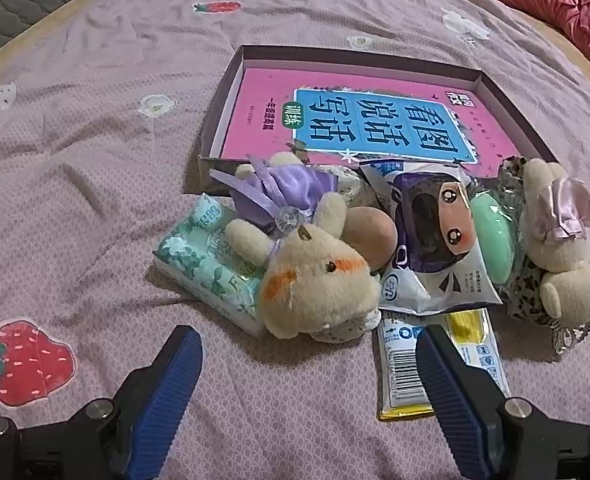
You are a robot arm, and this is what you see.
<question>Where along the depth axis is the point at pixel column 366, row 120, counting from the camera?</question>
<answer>35 centimetres.</answer>
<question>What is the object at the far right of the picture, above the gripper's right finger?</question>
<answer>It is a cream-coloured plush toy with a shiny pinkish bow.</answer>
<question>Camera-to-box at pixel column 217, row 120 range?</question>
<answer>30 centimetres.</answer>
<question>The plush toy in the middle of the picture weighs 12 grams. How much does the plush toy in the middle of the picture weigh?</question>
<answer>It weighs 12 grams.</answer>
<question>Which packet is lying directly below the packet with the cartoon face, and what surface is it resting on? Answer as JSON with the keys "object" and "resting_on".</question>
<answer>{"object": "yellow and white packet with a barcode", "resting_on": "cloth"}</answer>
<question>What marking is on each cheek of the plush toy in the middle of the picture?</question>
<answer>It has an orange patch on each cheek.</answer>
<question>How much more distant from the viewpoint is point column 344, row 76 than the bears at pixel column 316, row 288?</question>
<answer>23 centimetres.</answer>
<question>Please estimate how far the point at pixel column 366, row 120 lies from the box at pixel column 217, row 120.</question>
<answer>14 centimetres.</answer>
